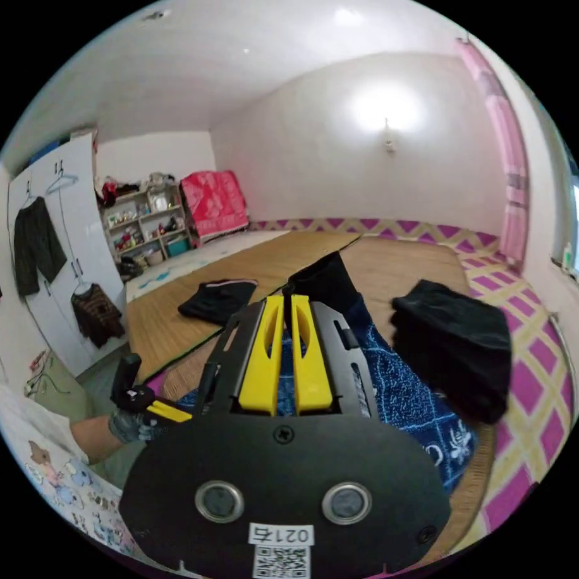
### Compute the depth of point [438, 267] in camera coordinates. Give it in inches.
Approx. 35.7in

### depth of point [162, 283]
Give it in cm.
Approx. 127.4cm

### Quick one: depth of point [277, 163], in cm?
Approx. 209.9cm

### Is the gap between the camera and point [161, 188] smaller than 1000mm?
No

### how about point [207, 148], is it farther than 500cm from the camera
No

